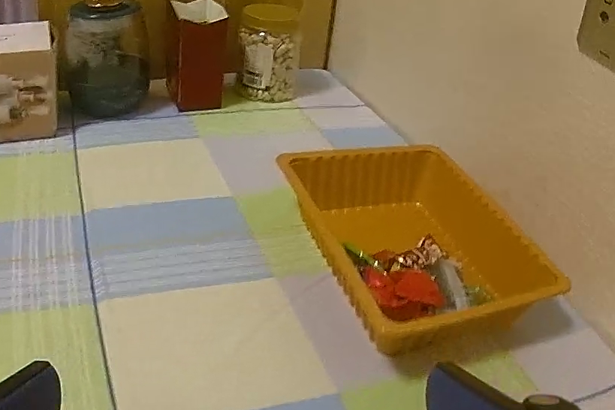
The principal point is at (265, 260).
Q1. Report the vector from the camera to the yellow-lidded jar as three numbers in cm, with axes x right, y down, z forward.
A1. (3.9, -29.6, 81.6)

